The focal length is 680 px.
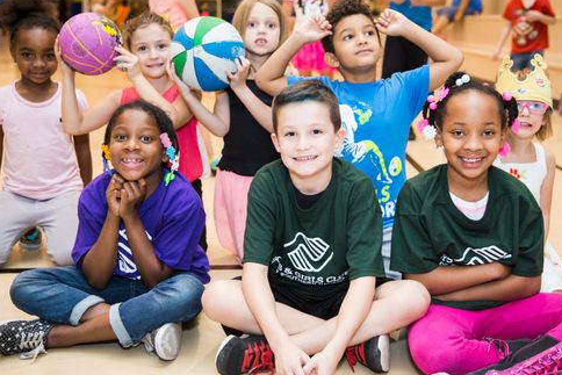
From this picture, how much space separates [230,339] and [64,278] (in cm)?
60

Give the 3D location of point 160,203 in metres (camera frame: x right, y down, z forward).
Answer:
(-0.37, 0.05, 2.12)

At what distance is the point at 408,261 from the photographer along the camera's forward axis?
1969 millimetres

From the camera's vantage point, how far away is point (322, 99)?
1.92m

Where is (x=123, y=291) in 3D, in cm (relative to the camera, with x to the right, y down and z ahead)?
(-50, 33, 220)

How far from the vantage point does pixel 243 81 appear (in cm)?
252

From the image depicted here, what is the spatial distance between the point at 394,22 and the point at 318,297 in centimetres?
96

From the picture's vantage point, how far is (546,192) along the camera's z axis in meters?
2.37

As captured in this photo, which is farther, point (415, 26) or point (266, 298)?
point (415, 26)

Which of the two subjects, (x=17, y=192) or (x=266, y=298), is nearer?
(x=266, y=298)

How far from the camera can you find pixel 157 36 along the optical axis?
2.76 metres

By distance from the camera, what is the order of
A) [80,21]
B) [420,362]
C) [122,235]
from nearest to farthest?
[420,362]
[122,235]
[80,21]

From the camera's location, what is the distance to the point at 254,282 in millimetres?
1869

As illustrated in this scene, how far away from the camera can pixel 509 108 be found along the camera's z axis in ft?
6.70

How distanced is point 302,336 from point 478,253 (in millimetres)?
556

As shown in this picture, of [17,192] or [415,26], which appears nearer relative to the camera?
[415,26]

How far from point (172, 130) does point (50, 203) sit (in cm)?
92

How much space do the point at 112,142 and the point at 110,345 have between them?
2.02 feet

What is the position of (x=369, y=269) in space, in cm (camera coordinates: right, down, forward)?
(24, 23, 186)

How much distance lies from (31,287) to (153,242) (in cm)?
38

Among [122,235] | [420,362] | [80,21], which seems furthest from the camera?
[80,21]

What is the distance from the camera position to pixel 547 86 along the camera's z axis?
2395 mm

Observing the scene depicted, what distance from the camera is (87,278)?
84.7 inches
